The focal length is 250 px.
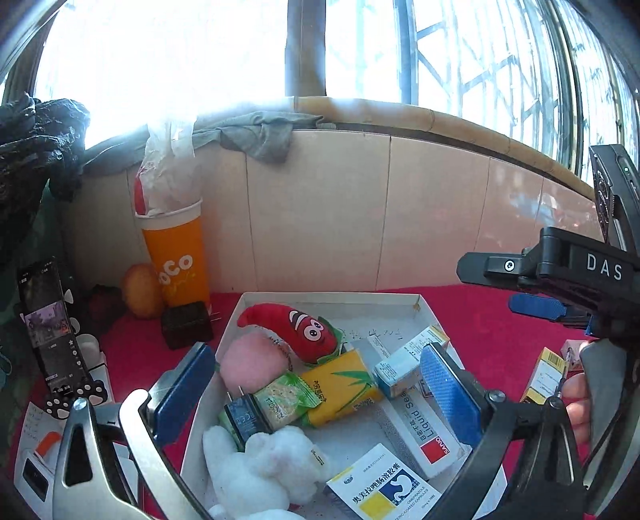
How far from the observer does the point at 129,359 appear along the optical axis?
0.242 metres

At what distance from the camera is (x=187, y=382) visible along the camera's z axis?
0.260ft

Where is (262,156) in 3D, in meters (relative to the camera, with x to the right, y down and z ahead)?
(-0.067, -0.140, 0.274)

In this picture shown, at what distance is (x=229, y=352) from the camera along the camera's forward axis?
22.7 centimetres

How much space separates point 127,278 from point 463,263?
39.3 cm

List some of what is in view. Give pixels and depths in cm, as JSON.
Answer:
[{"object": "white tray", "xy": [332, 296], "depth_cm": 33.1}, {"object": "black adapter", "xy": [186, 324], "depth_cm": 26.6}, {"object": "red chili plush", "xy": [296, 326], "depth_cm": 24.4}, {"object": "pink ball", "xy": [252, 366], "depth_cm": 22.0}, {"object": "green snack packet", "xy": [286, 400], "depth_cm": 19.8}, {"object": "black charger", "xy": [242, 416], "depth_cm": 17.8}]

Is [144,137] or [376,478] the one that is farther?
[144,137]

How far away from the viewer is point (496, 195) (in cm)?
35.0

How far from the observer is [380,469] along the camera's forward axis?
124 mm

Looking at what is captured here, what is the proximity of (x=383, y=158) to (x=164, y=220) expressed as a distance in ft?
0.957

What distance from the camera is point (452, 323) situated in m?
0.332

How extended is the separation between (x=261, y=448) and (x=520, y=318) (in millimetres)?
448

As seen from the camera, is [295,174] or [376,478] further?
[295,174]

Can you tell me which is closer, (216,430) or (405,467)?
(405,467)

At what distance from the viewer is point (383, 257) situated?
1.269 feet

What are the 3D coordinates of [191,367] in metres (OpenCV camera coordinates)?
(-0.050, 0.038, 0.084)

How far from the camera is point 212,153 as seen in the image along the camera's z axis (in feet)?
0.925

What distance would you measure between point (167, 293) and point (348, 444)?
0.278 meters
